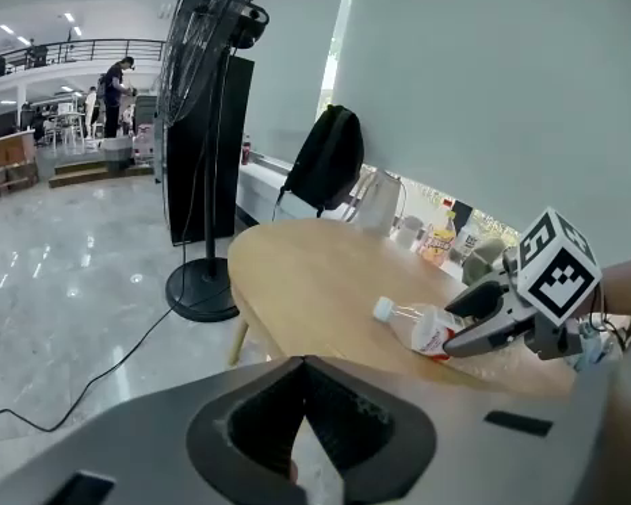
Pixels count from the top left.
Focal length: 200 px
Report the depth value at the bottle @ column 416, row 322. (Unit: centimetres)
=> 24.2cm, roughly.
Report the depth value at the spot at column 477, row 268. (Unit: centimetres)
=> 52.8cm, roughly.
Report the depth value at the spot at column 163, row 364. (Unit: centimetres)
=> 49.0cm, roughly.
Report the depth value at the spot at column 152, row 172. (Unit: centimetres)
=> 219.9cm, roughly.
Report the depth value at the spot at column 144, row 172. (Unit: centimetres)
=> 213.5cm, roughly.
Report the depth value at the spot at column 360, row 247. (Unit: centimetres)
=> 52.0cm, roughly.
